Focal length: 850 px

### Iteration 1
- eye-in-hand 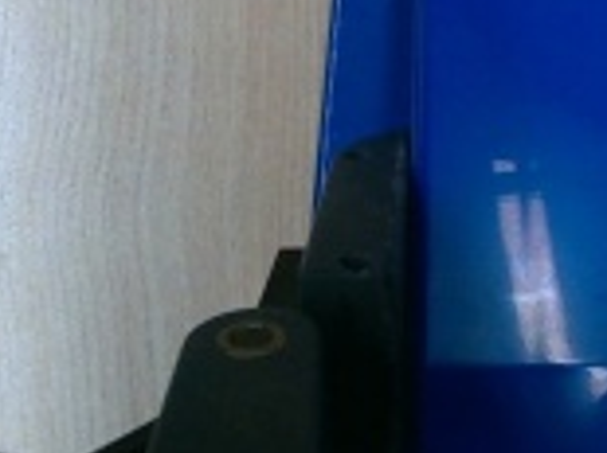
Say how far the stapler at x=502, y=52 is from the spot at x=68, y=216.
3.4 in.
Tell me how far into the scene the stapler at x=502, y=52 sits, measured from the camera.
3.5 in.
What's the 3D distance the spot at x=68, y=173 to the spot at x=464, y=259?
3.4 in.
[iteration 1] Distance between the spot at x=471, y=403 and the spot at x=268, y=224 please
2.7 in.
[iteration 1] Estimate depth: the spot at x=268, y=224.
5.7 in.

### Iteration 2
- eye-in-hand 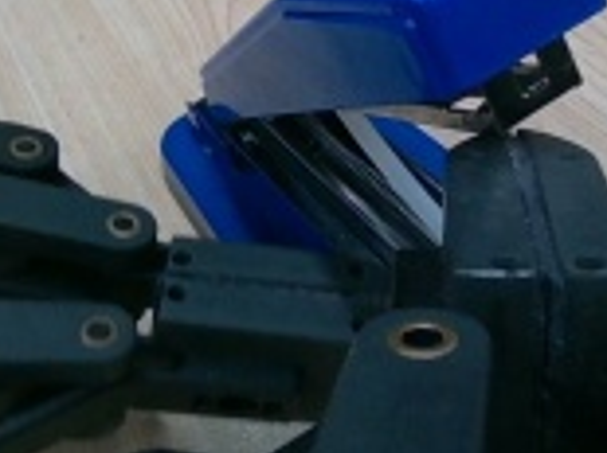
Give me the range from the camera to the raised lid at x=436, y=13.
2.9 in.
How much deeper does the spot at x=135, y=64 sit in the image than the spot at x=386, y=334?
7.1 in.
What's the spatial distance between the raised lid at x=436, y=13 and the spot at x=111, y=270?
3.2 in.
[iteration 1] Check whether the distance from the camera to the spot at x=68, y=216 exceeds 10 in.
No.
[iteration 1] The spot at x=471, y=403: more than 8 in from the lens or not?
No.

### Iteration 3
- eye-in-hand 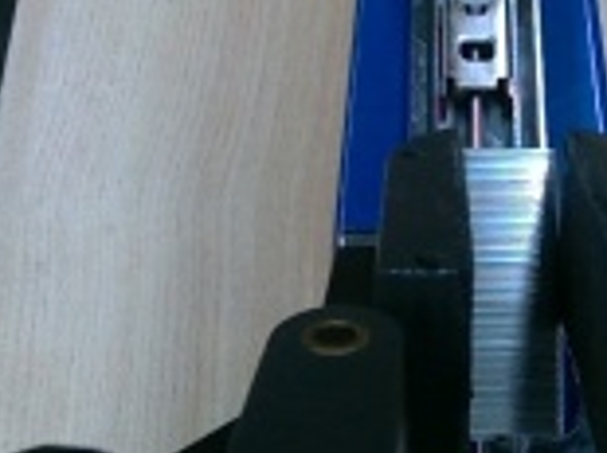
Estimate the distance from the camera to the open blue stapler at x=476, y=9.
5.9 in.
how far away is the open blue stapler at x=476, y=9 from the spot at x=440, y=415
3.6 in.
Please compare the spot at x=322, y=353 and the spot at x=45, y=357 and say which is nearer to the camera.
The spot at x=322, y=353.

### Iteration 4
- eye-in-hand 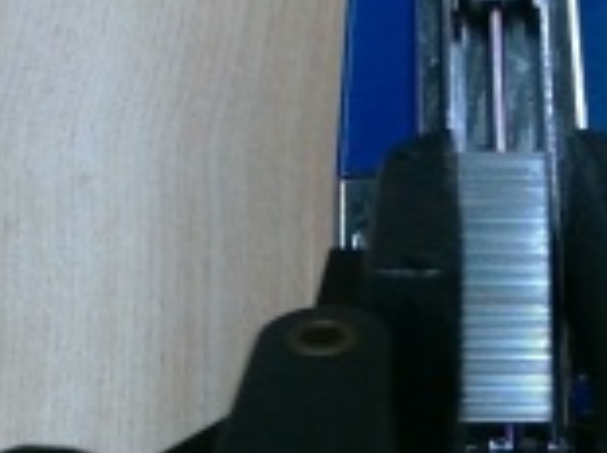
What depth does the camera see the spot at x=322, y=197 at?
6.1 in.
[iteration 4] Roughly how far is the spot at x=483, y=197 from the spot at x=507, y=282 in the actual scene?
0.4 in.
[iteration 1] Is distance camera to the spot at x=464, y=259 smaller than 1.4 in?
No.
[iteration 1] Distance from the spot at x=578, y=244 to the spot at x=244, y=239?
2.8 in.
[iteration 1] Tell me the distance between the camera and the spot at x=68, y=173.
5.9 in.
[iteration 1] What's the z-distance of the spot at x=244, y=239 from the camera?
5.7 in.
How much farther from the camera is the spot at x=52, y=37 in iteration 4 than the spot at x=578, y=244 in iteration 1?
3.6 in.
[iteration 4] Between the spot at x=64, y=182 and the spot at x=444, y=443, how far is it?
4.3 in.
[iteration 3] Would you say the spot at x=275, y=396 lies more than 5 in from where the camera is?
No.
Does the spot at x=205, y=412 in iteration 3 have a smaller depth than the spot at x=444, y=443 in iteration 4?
No.
